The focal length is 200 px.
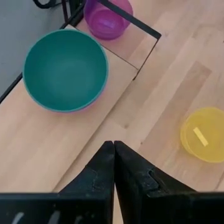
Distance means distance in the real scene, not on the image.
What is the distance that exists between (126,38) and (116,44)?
1.32 inches

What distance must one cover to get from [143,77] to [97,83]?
162mm

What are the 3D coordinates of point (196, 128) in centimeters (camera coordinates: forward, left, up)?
(48.4, -19.6, -3.9)

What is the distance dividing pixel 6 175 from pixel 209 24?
61.5cm

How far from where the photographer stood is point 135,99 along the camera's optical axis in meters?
0.487

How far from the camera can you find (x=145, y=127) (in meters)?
0.474

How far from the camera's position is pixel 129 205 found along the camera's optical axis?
0.076 metres

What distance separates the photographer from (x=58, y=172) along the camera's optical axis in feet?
1.285

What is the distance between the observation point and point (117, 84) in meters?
0.447

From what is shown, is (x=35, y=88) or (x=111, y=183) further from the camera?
(x=35, y=88)

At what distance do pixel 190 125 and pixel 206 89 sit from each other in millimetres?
105

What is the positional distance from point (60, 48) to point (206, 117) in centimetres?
36.1

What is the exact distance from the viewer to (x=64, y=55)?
398 mm

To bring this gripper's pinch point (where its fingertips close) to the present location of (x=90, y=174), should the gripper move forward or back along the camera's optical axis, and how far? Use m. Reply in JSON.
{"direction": "back", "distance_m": 0.044}

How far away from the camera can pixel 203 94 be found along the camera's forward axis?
0.508 meters

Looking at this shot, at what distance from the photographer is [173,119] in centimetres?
48.6

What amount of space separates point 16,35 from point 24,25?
95 mm

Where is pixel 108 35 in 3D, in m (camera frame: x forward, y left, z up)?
(0.495, 0.009, 0.186)

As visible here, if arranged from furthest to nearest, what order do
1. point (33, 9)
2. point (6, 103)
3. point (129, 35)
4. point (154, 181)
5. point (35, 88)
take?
point (33, 9), point (129, 35), point (6, 103), point (35, 88), point (154, 181)

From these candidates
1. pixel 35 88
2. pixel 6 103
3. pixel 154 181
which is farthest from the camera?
pixel 6 103

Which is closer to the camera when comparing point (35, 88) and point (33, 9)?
point (35, 88)

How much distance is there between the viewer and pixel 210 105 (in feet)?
1.651

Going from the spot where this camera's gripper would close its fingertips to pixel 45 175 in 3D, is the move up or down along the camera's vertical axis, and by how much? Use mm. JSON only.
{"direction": "down", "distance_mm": 106}

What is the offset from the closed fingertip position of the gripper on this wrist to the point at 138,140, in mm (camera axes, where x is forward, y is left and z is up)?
(356, -57, -45)

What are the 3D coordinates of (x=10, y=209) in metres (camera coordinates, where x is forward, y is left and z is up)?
(0.034, 0.018, -0.017)

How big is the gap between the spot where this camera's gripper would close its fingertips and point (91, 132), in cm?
31.3
